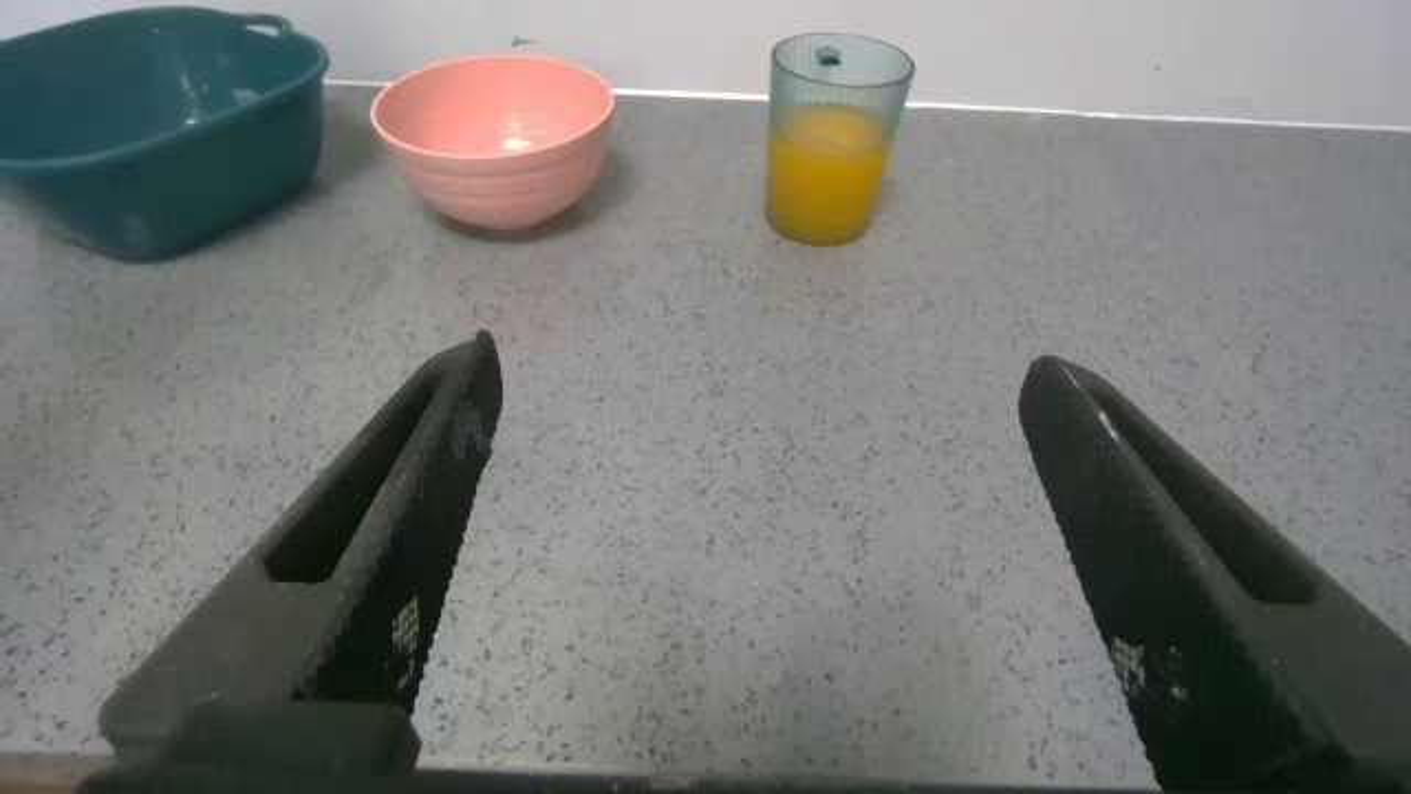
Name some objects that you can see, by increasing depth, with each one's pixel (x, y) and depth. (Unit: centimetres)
glass of orange juice: [836, 100], 39.9 cm
pink bowl: [503, 142], 51.2 cm
teal plastic basin: [139, 135], 53.0 cm

